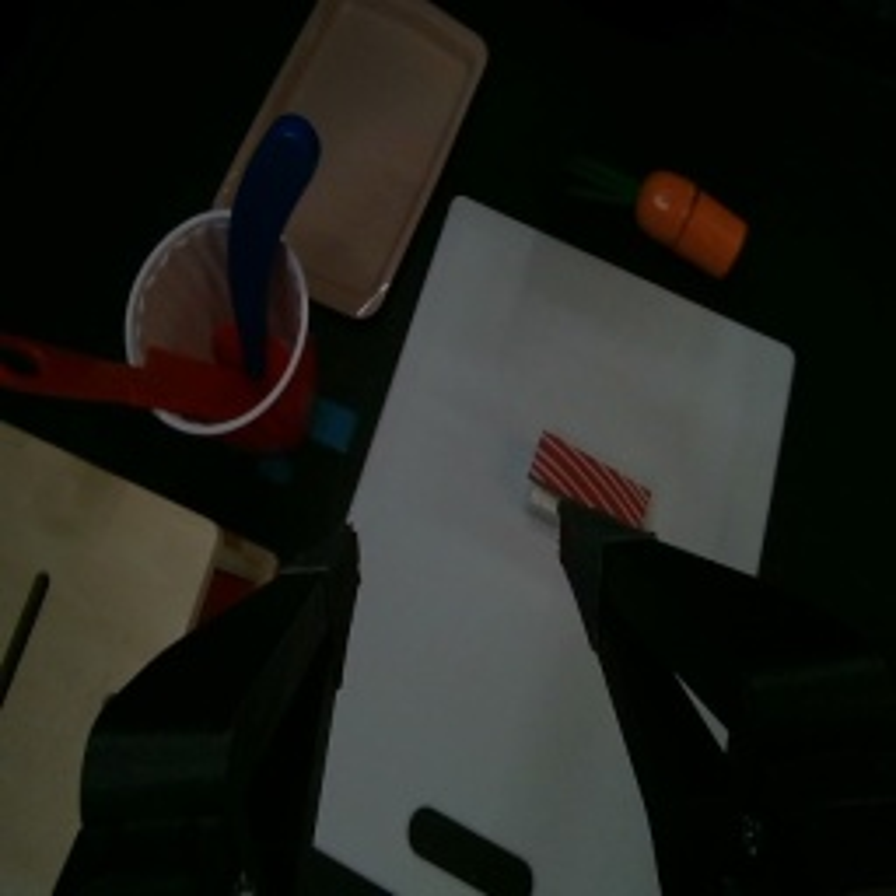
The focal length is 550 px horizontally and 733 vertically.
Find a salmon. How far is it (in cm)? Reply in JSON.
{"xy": [589, 481], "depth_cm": 33.8}
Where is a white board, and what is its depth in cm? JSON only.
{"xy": [526, 526], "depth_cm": 35.5}
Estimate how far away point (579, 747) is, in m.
0.33
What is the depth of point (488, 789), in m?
0.33
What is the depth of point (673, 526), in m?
0.35
